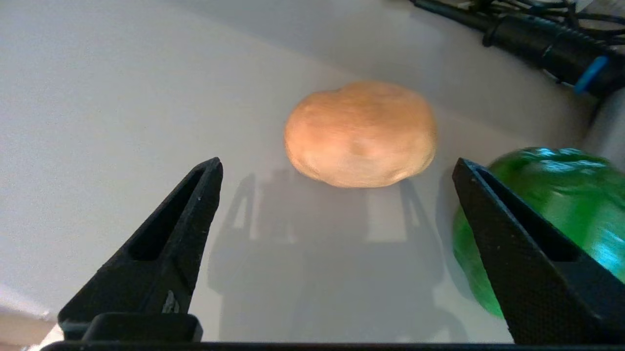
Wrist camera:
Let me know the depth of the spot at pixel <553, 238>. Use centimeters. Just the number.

8.4

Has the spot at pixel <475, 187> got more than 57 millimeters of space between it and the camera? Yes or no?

Yes.

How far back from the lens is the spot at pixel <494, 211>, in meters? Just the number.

0.098

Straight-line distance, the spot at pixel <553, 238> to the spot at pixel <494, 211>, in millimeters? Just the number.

17

